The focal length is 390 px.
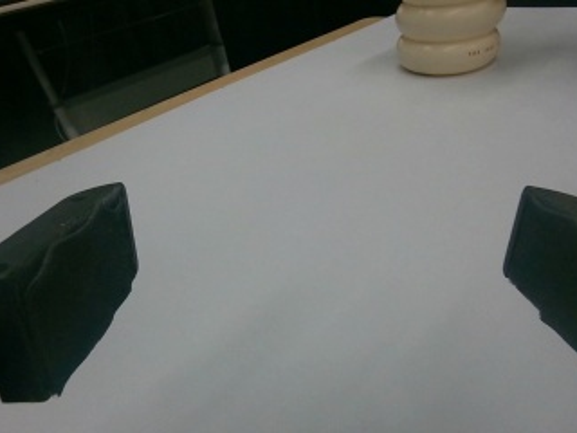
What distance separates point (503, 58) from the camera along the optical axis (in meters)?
0.416

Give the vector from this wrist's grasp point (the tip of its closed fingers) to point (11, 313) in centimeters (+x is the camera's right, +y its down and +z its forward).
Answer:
(-4.7, 1.9, -4.9)

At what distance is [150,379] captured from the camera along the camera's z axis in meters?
0.175

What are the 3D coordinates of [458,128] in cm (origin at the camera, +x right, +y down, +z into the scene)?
(13.7, -7.0, 31.1)

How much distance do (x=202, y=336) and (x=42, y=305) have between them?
0.134m

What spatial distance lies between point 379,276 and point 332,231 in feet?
0.150

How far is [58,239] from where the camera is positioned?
6.7cm

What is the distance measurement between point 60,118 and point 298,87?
141.0cm

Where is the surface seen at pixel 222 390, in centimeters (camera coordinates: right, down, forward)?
(-2.8, 7.3, 16.5)

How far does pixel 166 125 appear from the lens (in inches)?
16.32

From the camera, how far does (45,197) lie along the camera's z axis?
329mm

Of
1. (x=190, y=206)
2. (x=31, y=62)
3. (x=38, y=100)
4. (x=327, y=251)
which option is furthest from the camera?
(x=38, y=100)

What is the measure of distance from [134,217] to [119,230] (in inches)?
8.48

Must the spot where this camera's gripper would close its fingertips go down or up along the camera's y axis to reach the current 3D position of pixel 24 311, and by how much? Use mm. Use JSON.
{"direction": "down", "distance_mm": 19}

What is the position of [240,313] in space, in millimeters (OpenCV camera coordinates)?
(-24, 49, 197)

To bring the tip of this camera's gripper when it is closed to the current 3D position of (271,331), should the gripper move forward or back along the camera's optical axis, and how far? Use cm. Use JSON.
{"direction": "forward", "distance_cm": 7.8}

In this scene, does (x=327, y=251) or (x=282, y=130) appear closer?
(x=327, y=251)

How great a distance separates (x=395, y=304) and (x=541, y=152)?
171mm

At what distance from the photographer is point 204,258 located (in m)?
0.235

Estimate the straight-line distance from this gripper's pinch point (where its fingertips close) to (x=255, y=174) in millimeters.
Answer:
203

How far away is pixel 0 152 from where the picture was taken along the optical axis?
1.630 meters

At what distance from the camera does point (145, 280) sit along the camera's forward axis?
0.747 feet

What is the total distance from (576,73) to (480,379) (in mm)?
347

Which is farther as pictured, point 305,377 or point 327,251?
point 327,251

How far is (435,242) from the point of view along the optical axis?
21.5 cm

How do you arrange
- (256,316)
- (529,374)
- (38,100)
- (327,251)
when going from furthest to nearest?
(38,100) → (327,251) → (256,316) → (529,374)
